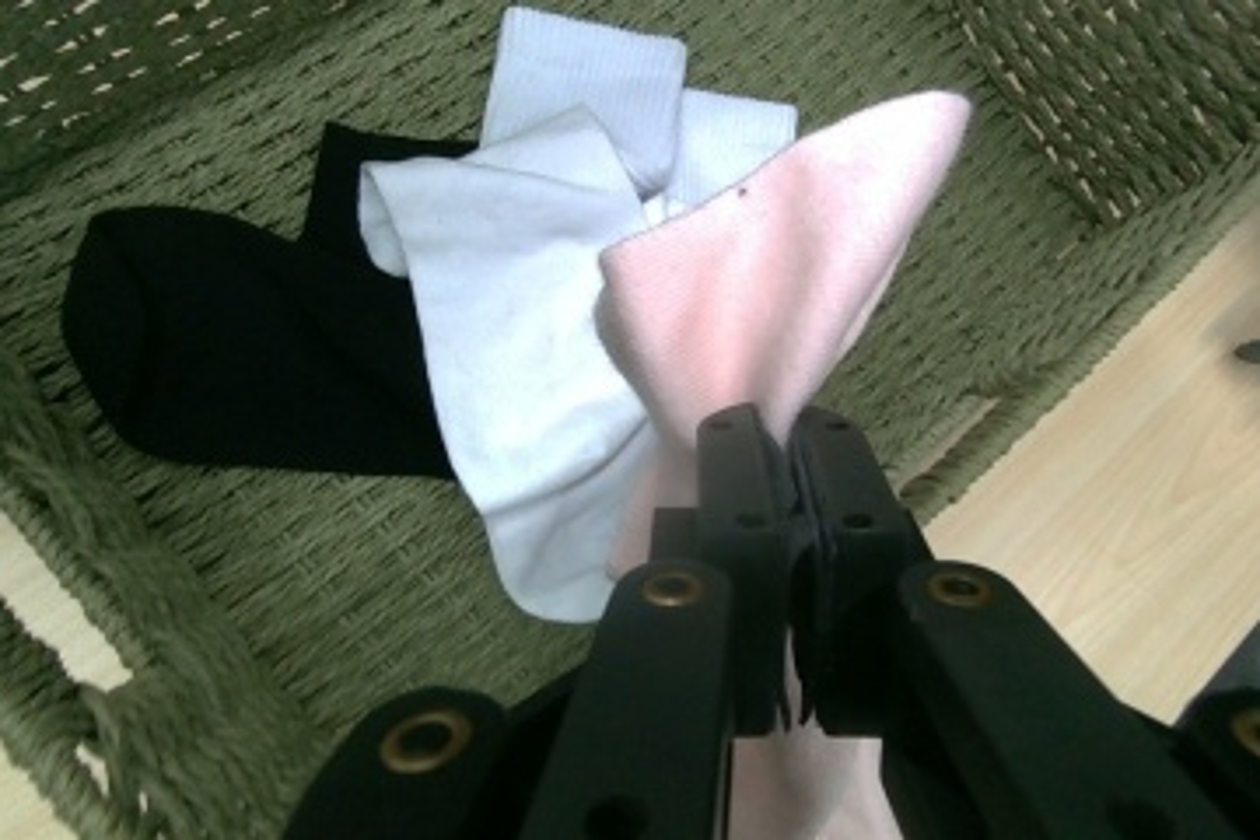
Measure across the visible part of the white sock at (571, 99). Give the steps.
Real size ≈ 6.9 cm
Edges: (493, 83), (677, 122)
Size in the image = √((677 - 493)² + (122 - 83)²) = 188 px
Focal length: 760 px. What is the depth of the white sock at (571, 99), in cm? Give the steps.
Distance = focal length × real size / size in the image = 760 × 6.9 / 188 = 27.9 cm
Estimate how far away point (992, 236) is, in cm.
33.3
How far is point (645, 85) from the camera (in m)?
0.282
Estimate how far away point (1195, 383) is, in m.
0.359
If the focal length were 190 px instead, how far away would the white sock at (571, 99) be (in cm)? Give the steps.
Distance = focal length × real size / size in the image = 190 × 6.9 / 188 = 7.0 cm
